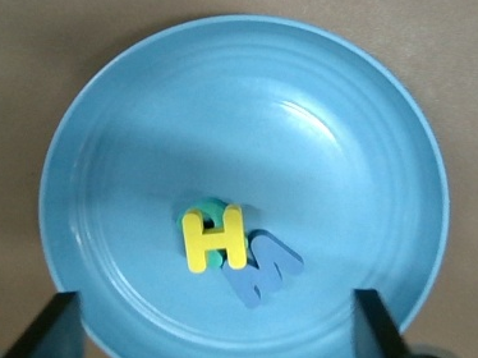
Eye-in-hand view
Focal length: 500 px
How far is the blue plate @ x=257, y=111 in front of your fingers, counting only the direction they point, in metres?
That'd be 0.091 m.
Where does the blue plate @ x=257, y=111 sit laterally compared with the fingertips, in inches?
0.6 in right, roughly.
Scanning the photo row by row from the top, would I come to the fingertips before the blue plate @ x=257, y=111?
No.
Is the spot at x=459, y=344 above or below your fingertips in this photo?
In the photo, the spot at x=459, y=344 is below the fingertips.
